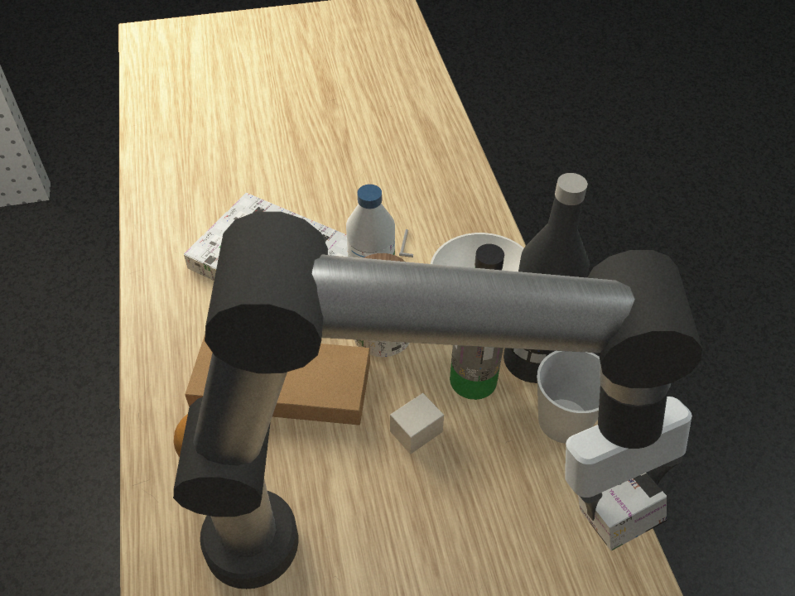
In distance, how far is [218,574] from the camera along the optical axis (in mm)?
843

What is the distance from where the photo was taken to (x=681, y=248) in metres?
2.351

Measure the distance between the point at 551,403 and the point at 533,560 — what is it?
0.170 meters

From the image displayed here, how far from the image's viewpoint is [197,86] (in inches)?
56.17

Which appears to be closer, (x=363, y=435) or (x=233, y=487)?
(x=233, y=487)

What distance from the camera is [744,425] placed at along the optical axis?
77.52 inches

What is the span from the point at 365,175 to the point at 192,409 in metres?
0.625

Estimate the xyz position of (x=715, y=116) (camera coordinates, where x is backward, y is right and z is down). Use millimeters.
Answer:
(-2753, 1074, -615)

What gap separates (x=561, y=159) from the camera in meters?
2.605

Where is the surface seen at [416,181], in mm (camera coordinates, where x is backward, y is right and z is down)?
(-1269, 30, -181)

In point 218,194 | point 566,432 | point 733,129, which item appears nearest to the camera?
point 566,432

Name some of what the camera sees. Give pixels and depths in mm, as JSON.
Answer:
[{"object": "block", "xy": [416, 423], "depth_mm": 941}, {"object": "cup", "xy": [570, 391], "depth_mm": 994}]

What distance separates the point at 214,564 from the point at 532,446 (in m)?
0.384

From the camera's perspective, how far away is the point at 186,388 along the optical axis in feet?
3.338

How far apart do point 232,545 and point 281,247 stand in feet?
1.332

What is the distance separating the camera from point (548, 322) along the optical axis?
0.603m

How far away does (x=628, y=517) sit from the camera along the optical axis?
2.551ft
